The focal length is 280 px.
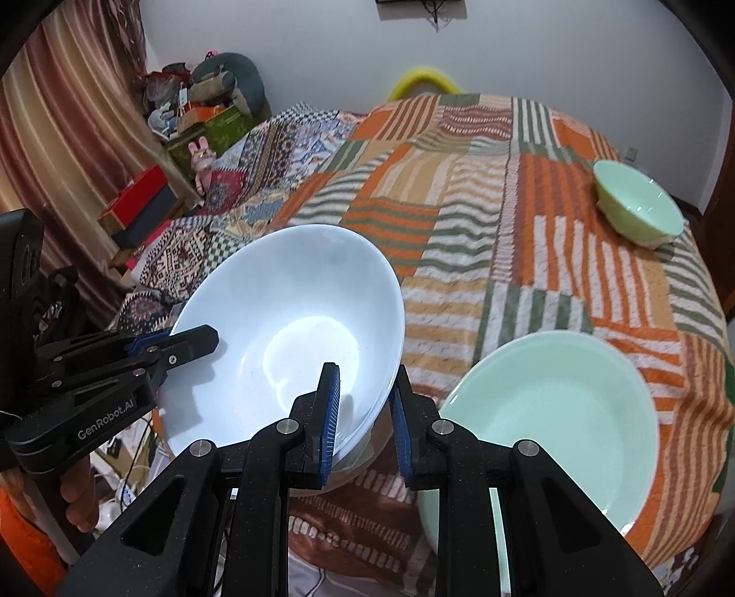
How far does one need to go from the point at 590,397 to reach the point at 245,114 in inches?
69.54

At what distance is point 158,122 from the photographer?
1106 millimetres

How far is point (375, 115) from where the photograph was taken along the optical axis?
25.89 inches

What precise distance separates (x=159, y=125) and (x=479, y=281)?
1889mm

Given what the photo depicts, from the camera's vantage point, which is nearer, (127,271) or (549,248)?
(549,248)

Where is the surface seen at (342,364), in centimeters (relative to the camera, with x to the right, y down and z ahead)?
(-0.9, 3.2, 15.4)

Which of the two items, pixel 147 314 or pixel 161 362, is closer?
pixel 161 362

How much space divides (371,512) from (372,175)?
0.406 m

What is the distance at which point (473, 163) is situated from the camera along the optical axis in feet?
1.139

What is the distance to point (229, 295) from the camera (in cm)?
16.8

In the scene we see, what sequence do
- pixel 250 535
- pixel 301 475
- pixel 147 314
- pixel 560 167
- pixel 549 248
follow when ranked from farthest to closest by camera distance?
pixel 147 314 > pixel 560 167 > pixel 549 248 > pixel 301 475 > pixel 250 535

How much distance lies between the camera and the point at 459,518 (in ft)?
0.142

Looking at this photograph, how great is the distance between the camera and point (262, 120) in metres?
1.357

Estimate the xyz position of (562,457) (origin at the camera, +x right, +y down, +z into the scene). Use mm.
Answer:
(141, 106, 139)

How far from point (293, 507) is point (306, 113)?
101.6cm

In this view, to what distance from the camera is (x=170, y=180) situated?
1264mm

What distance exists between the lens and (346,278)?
0.153 meters

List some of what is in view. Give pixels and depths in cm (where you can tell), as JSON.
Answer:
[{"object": "small green bowl", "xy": [636, 209]}, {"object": "pale green plate", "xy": [551, 413], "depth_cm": 15.8}]
